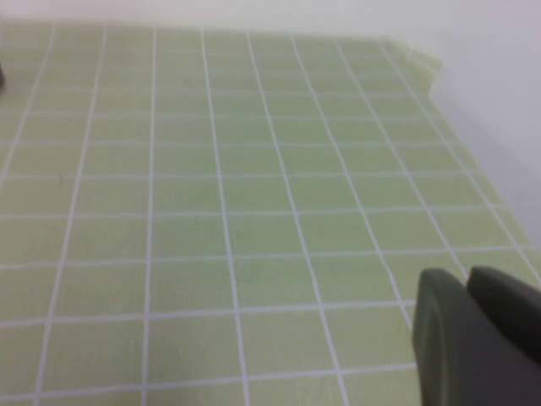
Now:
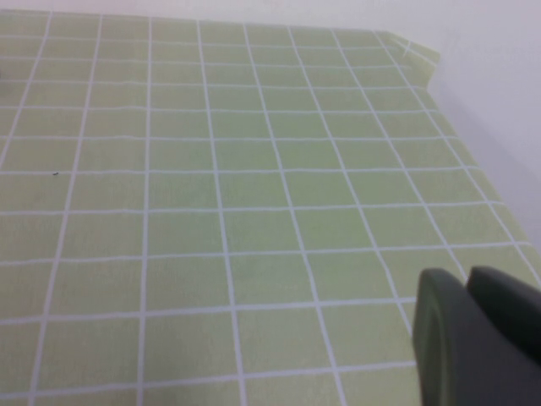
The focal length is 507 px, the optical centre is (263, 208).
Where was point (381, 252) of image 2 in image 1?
[384, 255]
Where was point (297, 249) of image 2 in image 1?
[301, 252]
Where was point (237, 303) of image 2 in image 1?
[240, 305]
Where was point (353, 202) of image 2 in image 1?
[356, 206]
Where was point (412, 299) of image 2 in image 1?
[415, 301]
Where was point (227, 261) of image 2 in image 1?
[231, 264]
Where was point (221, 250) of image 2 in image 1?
[224, 254]
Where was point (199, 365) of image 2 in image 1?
[203, 367]
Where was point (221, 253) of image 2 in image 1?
[225, 256]
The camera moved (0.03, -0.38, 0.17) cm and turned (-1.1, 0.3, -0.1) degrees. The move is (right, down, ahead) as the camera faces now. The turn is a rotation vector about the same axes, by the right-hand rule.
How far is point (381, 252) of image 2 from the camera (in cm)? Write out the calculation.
Match in image 1: (384, 255)
Lens distortion: small
Without the rotation = (384, 255) rotated by (1.1, -0.3, 0.1) degrees = (381, 245)
Parallax in y = 245 − 252 = -7 px, too small to triangulate
Estimated depth ≈ 32.3 cm
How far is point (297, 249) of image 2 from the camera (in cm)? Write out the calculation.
Match in image 1: (301, 252)
Lens distortion: small
Without the rotation = (301, 252) rotated by (1.1, -0.3, 0.1) degrees = (298, 242)
Parallax in y = 242 − 249 = -7 px, too small to triangulate
Estimated depth ≈ 31.7 cm
